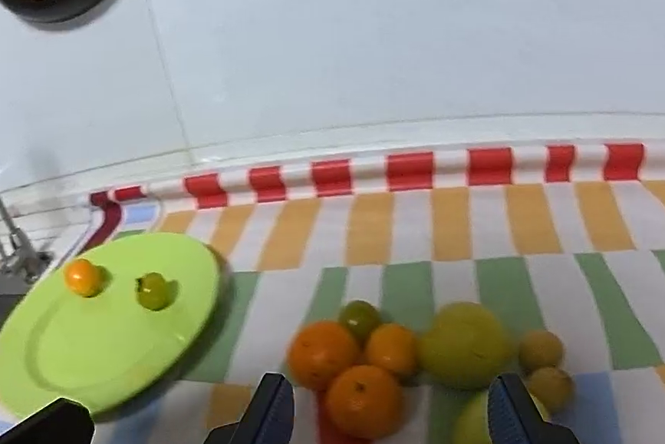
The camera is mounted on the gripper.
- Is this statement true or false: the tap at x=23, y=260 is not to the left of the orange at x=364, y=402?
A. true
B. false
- B. false
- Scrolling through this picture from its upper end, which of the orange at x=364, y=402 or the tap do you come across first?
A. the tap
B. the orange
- A. the tap
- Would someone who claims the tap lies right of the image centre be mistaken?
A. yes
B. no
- A. yes
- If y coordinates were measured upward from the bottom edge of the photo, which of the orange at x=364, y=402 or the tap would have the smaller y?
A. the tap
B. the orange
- B. the orange
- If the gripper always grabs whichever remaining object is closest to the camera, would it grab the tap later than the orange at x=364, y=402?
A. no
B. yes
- B. yes
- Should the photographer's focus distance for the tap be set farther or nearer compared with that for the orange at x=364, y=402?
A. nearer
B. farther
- B. farther
